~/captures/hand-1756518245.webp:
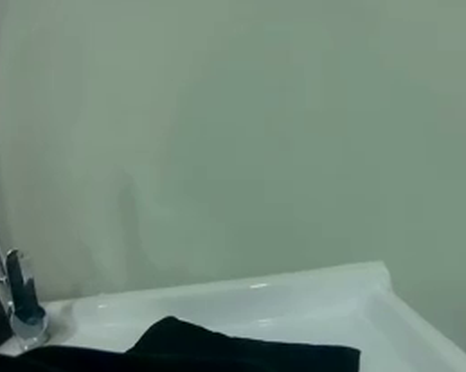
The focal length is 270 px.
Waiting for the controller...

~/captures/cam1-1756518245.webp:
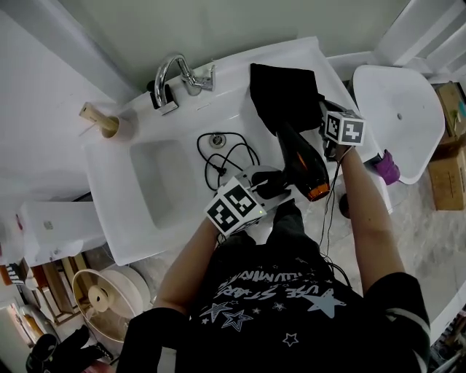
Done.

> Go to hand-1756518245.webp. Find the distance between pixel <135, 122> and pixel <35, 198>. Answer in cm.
26.3
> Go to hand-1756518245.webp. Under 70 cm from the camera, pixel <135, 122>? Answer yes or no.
yes
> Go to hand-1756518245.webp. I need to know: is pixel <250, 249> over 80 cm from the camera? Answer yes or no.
no
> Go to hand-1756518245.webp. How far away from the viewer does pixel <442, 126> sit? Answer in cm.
46.2
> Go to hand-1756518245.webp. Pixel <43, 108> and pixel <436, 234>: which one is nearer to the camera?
pixel <436, 234>
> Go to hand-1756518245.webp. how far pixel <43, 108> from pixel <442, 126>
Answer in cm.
77.4
